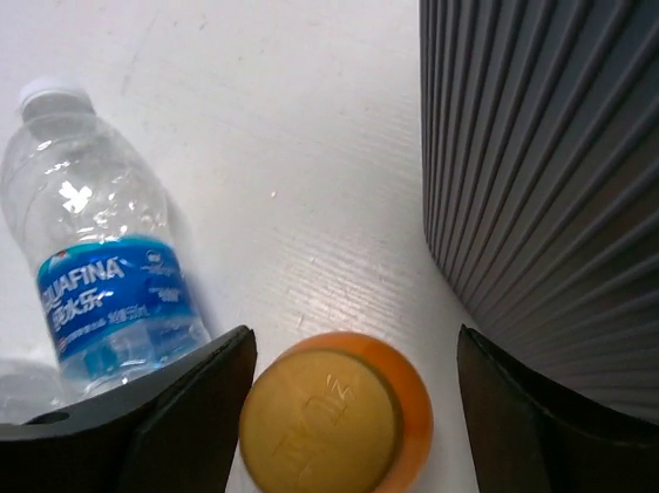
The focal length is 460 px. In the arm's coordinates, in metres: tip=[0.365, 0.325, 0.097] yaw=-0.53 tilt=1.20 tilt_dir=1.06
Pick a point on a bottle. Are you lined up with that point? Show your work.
Bottle: pixel (82, 198)
Where the gripper would land if it went straight down: (356, 339)
Error right in the picture ≈ -0.123 m
Error up in the picture ≈ 0.066 m
Picture right, in the arm's axes = (cos(yaw), sin(yaw)) = (cos(-0.53), sin(-0.53)) = (0.863, -0.506)
Picture up, in the arm's axes = (-sin(yaw), cos(yaw)) = (0.506, 0.863)
Move = error right × picture right + error up × picture up = -0.123 × (0.863, -0.506) + 0.066 × (0.506, 0.863) = (-0.073, 0.119) m
Goal = tip + move = (0.365, 0.325) + (-0.073, 0.119) = (0.292, 0.444) m
Length of the move = √((-0.073)² + 0.119²) = 0.140 m
Lined up (within 0.02 m)? 0.140 ≥ 0.02, so no
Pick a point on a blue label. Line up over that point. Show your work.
Blue label: pixel (108, 286)
Where the gripper would land if it went straight down: (356, 339)
Error right in the picture ≈ -0.101 m
Error up in the picture ≈ 0.024 m
Picture right, in the arm's axes = (cos(yaw), sin(yaw)) = (cos(-0.53), sin(-0.53)) = (0.863, -0.506)
Picture up, in the arm's axes = (-sin(yaw), cos(yaw)) = (0.506, 0.863)
Move = error right × picture right + error up × picture up = -0.101 × (0.863, -0.506) + 0.024 × (0.506, 0.863) = (-0.075, 0.072) m
Goal = tip + move = (0.365, 0.325) + (-0.075, 0.072) = (0.290, 0.397) m
Length of the move = √((-0.075)² + 0.072²) = 0.104 m
Lined up already (within 0.02 m)? 0.104 ≥ 0.02, so no
